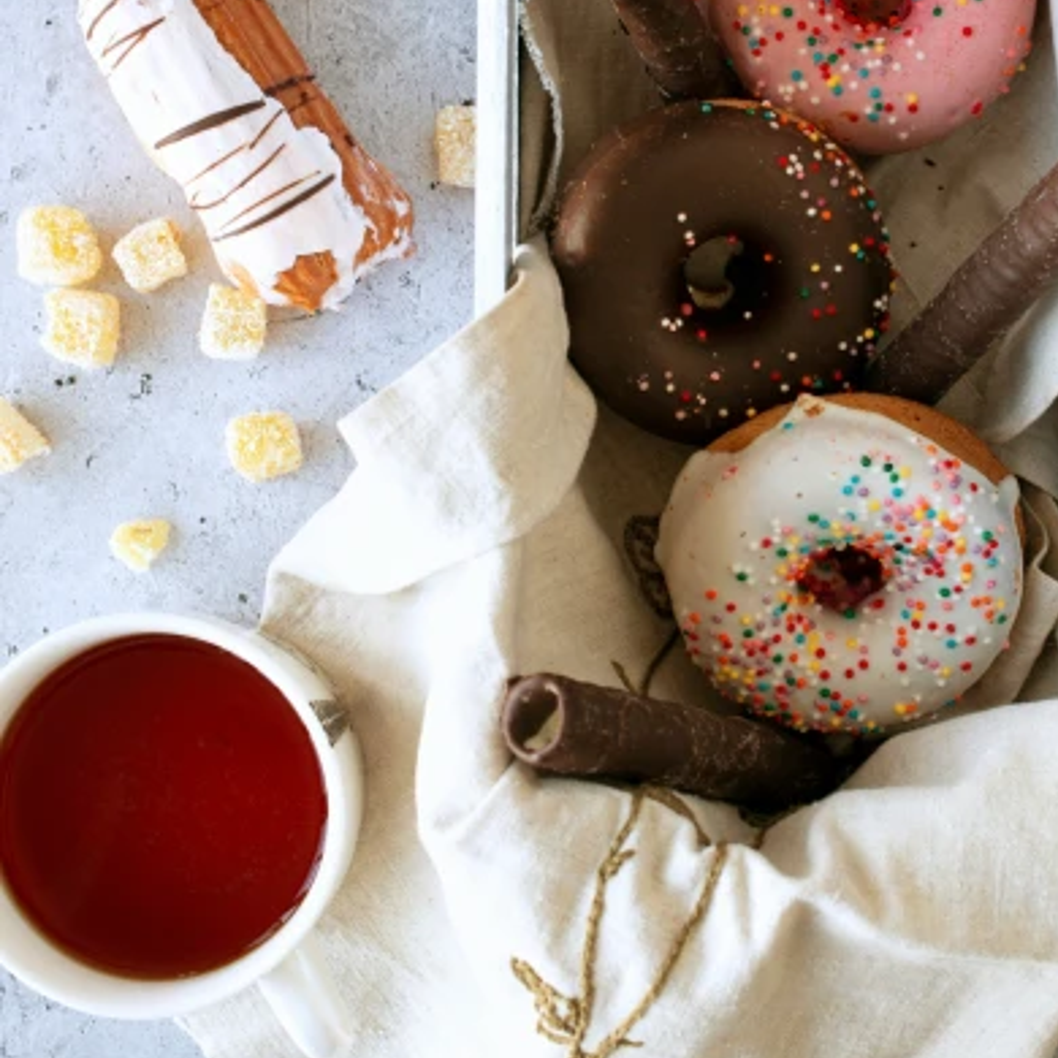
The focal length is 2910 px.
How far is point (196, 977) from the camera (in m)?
0.668
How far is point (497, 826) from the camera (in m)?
0.634
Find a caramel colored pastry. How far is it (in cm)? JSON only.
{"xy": [237, 109], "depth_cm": 74.1}
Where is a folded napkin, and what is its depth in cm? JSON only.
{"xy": [492, 505], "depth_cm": 66.0}
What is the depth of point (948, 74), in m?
0.700
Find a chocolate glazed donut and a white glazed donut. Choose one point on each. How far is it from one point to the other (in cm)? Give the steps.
Chocolate glazed donut: at (720, 267), depth ≈ 72.8 cm
White glazed donut: at (842, 565), depth ≈ 70.0 cm
Gap in the image plane ≈ 7.8 cm
Depth gap = 72.8 - 70.0 = 2.8 cm
Distance = √(gap in the image plane² + depth gap²) = √(7.8² + 2.8²) = 8.3 cm
